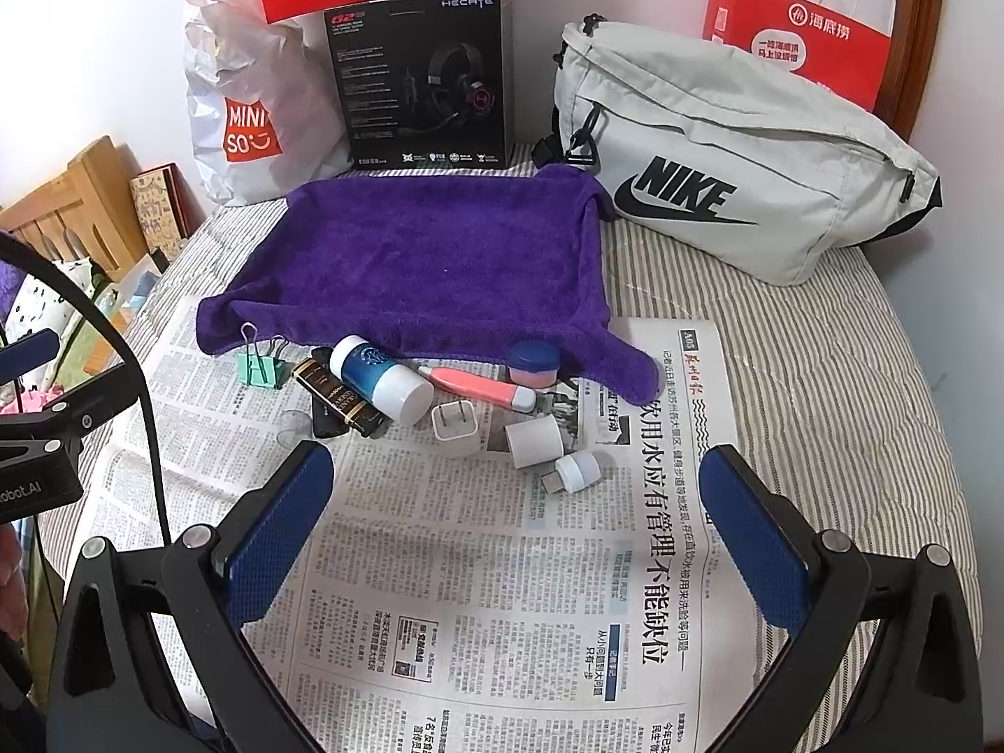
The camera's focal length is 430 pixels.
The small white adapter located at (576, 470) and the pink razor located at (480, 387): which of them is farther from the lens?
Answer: The pink razor
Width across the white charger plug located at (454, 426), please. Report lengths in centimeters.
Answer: 3 centimeters
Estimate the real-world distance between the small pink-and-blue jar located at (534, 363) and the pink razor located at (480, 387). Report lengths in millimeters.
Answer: 44 millimeters
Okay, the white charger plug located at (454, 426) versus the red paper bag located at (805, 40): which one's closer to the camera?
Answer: The white charger plug
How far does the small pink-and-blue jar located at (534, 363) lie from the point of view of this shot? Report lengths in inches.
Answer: 11 inches
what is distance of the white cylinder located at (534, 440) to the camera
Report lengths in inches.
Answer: 10 inches
